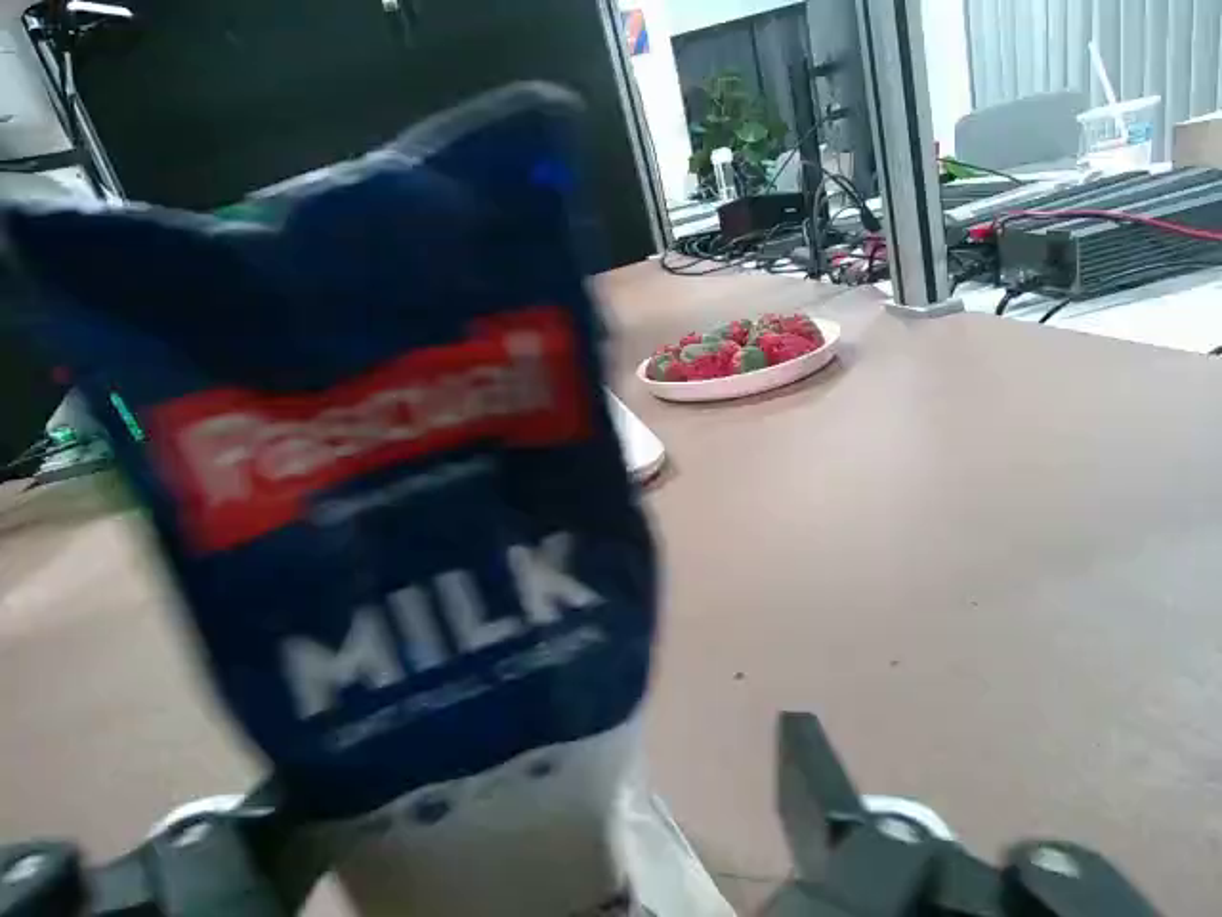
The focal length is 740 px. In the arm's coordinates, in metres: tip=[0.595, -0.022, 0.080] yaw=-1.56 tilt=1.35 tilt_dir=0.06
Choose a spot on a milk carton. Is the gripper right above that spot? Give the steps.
Milk carton: pixel (401, 518)
Where the gripper would land: below the image
Gap right in the image ≈ -0.001 m
Gap up in the image ≈ -0.043 m, after correcting for the viewing angle (in raw pixels, the point is above the landing spot)
Image right, in the arm's axes = (cos(yaw), sin(yaw)) = (cos(-1.56), sin(-1.56)) = (0.011, -1.000)
Image up, in the arm's axes = (-sin(yaw), cos(yaw)) = (1.000, 0.011)
Move = gap right × image right + gap up × image up = -0.001 × (0.011, -1.000) + (-0.043) × (1.000, 0.011) = (-0.043, 0.001) m
Goal = tip + move = (0.595, -0.022) + (-0.043, 0.001) = (0.552, -0.021) m
Length of the move = √((-0.043)² + 0.001²) = 0.043 m
Lined up (within 0.02 m)? 0.043 ≥ 0.02, so no
